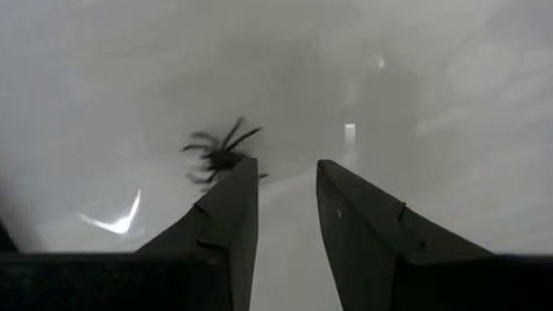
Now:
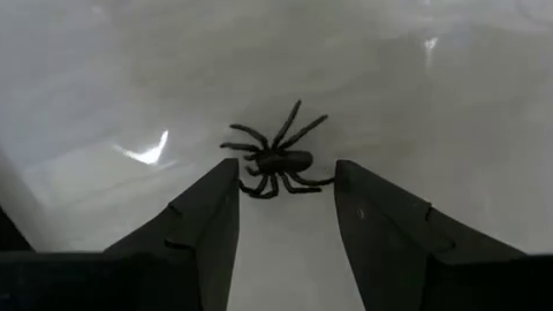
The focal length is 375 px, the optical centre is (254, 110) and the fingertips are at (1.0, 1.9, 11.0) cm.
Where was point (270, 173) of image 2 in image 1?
[220, 168]
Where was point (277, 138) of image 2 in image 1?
[226, 140]
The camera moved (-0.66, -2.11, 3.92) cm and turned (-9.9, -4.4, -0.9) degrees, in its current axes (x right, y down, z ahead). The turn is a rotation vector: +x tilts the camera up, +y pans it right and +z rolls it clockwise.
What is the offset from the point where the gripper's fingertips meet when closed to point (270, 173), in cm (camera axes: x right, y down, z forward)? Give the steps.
In image 1: (220, 168)
Lens distortion: small
Corrected for the turn = (220, 168) rotated by (9.9, 4.4, 0.9) degrees = (249, 102)
Shift in y = 102 - 173 = -71 px
Pixels from centre = 102 - 110 = -8 px
Depth = (focal length × move down - pixels from centre × move ahead) / shift = (375 × (-2.11) - (-8) × 3.92) / (-71) = (-791.25 - (-31.36)) / (-71) = -759.89 / (-71) = 10.7 cm
Right of the camera = (x - centre x) × depth / focal length = (270 - 254) × 10.7 / 375 = 0.5 cm
Down from the camera = (y - centre y) × depth / focal length = (173 - 110) × 10.7 / 375 = 1.8 cm
From the fingertips = (right, down, depth) - fingertips = (0.5, 1.8, 10.7) - (1.0, 1.9, 11.0) = (-0.5, -0.1, -0.3) cm
Between the fingers? yes
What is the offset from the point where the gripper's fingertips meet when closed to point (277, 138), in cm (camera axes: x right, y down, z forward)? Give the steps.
In image 1: (226, 140)
Lens distortion: small
Corrected for the turn = (226, 140) rotated by (9.9, 4.4, 0.9) degrees = (255, 75)
Shift in y = 75 - 138 = -63 px
Pixels from centre = 75 - 110 = -35 px
Depth = (focal length × move down - pixels from centre × move ahead) / shift = (375 × (-2.11) - (-35) × 3.92) / (-63) = (-791.25 - (-137.2)) / (-63) = -654.05 / (-63) = 10.4 cm
Right of the camera = (x - centre x) × depth / focal length = (277 - 254) × 10.4 / 375 = 0.6 cm
Down from the camera = (y - centre y) × depth / focal length = (138 - 110) × 10.4 / 375 = 0.8 cm
From the fingertips = (right, down, depth) - fingertips = (0.6, 0.8, 10.4) - (1.0, 1.9, 11.0) = (-0.4, -1.1, -0.6) cm
Between the fingers? maybe
